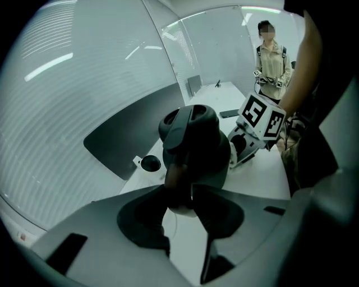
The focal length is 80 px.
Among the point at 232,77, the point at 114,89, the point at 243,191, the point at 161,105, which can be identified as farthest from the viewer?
the point at 232,77

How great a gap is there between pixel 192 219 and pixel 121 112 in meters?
0.449

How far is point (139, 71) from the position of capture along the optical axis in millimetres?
383

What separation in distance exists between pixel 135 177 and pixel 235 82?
211.8 centimetres

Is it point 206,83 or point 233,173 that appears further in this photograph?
point 206,83

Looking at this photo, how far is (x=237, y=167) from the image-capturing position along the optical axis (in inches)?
9.25

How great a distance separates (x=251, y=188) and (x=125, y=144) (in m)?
0.476

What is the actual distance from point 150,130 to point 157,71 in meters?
0.456

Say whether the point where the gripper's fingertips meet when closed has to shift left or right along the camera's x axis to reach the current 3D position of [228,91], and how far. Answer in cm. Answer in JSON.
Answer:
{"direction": "right", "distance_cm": 58.8}

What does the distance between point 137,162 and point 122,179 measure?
0.112m

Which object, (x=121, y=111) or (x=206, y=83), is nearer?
(x=121, y=111)

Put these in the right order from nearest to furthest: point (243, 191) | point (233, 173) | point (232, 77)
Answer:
point (243, 191) < point (233, 173) < point (232, 77)

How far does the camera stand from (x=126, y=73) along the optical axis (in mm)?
319

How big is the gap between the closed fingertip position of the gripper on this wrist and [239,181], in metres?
0.205

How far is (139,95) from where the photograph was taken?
1.356 feet

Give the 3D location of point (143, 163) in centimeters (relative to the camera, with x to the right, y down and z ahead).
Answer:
(-11.2, 6.2, 24.9)

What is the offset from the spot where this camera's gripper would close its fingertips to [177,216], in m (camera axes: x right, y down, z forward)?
(-0.013, 0.153, 0.085)

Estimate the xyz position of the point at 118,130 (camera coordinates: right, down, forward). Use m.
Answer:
(-0.246, -0.051, 0.295)

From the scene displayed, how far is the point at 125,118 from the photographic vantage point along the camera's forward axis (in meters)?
0.321

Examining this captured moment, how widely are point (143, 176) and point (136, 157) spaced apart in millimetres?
93

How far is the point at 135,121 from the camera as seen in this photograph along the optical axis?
36.8 cm

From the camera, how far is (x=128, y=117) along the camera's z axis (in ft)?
1.091

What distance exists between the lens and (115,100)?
0.308 meters

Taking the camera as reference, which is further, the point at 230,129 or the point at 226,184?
the point at 230,129

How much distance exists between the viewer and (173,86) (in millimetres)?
637

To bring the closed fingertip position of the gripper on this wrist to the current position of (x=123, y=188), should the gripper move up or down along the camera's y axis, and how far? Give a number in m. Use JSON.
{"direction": "down", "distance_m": 0.157}

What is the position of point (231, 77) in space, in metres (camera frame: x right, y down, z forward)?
(1.032, -1.303, 1.256)
